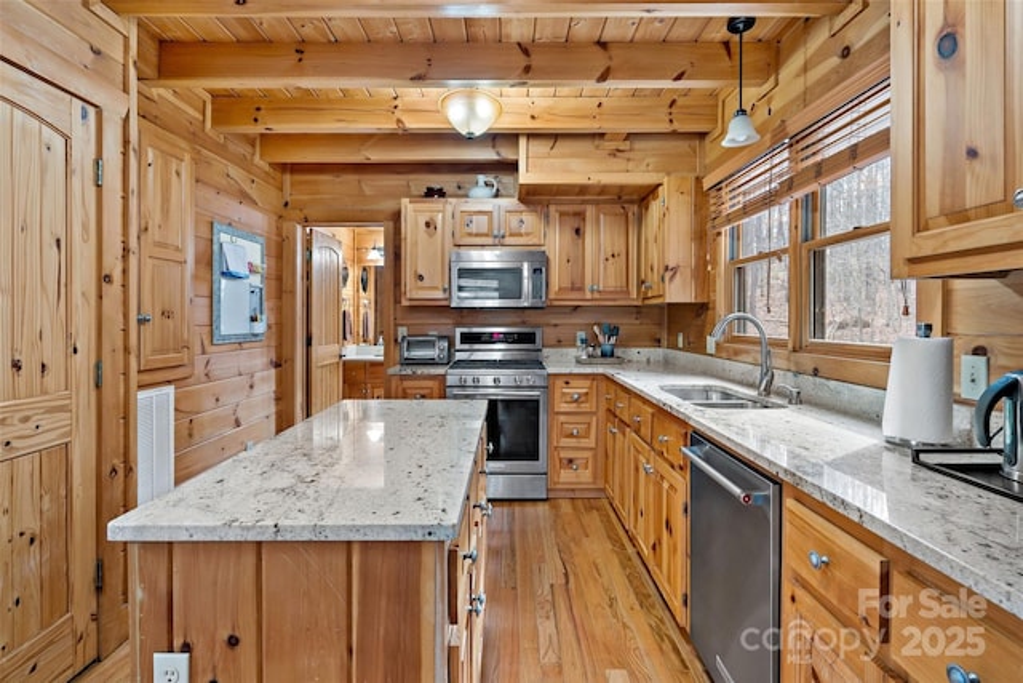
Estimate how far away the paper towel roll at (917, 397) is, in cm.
124.0
